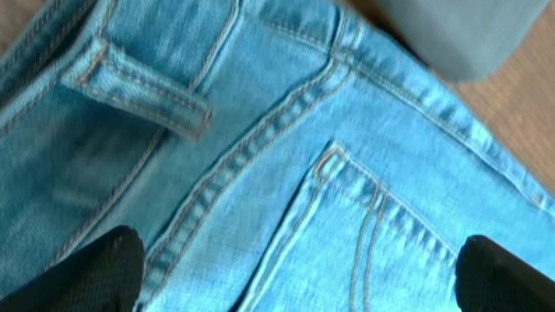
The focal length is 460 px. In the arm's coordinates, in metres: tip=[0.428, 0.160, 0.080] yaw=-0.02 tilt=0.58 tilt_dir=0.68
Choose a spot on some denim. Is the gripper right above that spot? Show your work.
Denim: pixel (197, 109)
Where the gripper would land: (210, 169)
Gap right in the image ≈ -0.003 m
Gap up in the image ≈ 0.021 m
Image right, in the arm's axes = (cos(yaw), sin(yaw)) = (cos(-0.02), sin(-0.02)) = (1.000, -0.020)
Image up, in the arm's axes = (-sin(yaw), cos(yaw)) = (0.020, 1.000)
Move = gap right × image right + gap up × image up = -0.003 × (1.000, -0.020) + 0.021 × (0.020, 1.000) = (-0.003, 0.021) m
Target = tip + move = (0.428, 0.160) + (-0.003, 0.021) = (0.425, 0.181) m
Distance to move = √((-0.003)² + 0.021²) = 0.021 m
Lined up (within 0.02 m)? 0.021 ≥ 0.02, so no
